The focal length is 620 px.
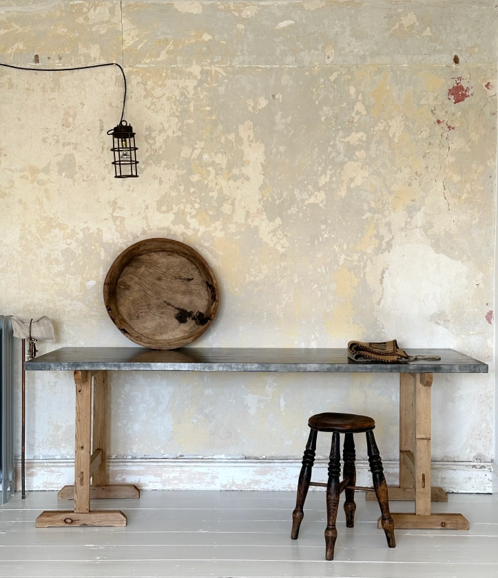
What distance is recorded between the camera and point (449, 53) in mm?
4086

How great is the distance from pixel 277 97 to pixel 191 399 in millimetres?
2106

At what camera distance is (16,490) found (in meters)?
4.14

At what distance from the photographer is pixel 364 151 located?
13.5ft

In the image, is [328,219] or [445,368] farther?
[328,219]

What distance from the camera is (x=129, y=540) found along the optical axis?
3.36 meters

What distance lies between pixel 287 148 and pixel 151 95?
3.19 feet

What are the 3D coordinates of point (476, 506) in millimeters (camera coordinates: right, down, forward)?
(1444, 1376, 3926)

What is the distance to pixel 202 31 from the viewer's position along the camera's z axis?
4.10 m

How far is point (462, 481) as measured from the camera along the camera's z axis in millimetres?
4164

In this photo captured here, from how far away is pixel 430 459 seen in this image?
3516mm

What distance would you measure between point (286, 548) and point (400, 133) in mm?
2668

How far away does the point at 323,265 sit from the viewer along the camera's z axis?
415 centimetres

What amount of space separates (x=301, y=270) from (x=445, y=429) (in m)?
1.46

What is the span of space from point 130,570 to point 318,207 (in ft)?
8.05

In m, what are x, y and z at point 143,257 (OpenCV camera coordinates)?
(-0.71, -0.21, 4.15)

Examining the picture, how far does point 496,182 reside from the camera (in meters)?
4.11

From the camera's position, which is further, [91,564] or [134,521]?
[134,521]

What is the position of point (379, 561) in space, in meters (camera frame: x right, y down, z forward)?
(0.66, 1.38, 3.13)

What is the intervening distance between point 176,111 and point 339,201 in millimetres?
1241
